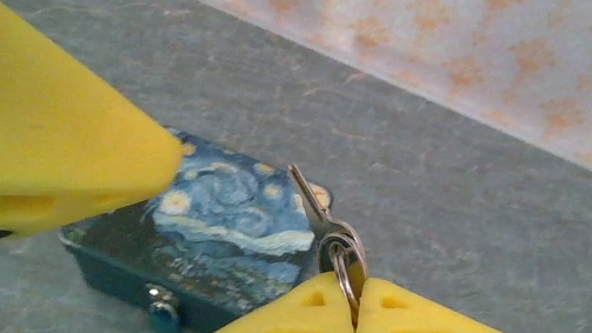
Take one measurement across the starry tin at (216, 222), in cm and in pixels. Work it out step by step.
True span ≈ 15.5 cm
Edge pixels: (130, 303), (275, 168)
Span in pixels = √((275 − 130)² + (303 − 168)²) = 198 px
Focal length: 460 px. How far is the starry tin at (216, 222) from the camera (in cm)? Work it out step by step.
Depth = focal length × true span / span in pixels = 460 × 15.5 / 198 = 36.0 cm
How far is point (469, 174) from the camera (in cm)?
55.3
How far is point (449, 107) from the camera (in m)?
0.64
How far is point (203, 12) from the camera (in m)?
0.67
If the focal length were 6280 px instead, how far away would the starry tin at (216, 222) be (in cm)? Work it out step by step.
Depth = focal length × true span / span in pixels = 6280 × 15.5 / 198 = 491.6 cm
